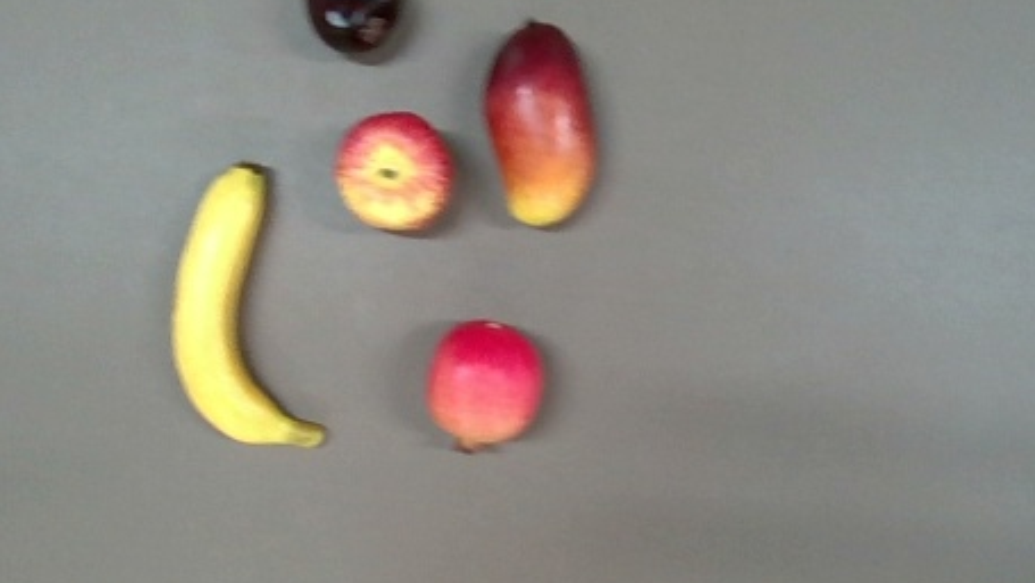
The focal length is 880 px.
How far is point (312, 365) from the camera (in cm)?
61.4
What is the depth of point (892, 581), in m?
0.64
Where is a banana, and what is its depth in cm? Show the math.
Location: (217, 315)
Endpoints: (204, 195), (259, 442)
Size in the image = √((259 − 204)² + (442 − 195)²) = 253 px
Physical size ≈ 16.6 cm
Distance = focal length × physical size ÷ size in the image = 880 × 16.6 ÷ 253 = 57.7 cm
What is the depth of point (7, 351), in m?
0.61
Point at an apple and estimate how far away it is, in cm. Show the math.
Location: (396, 167)
Endpoints: (335, 171), (453, 171)
Size in the image = 453 − 335 = 118 px
Physical size ≈ 7.2 cm
Distance = focal length × physical size ÷ size in the image = 880 × 7.2 ÷ 118 = 53.7 cm
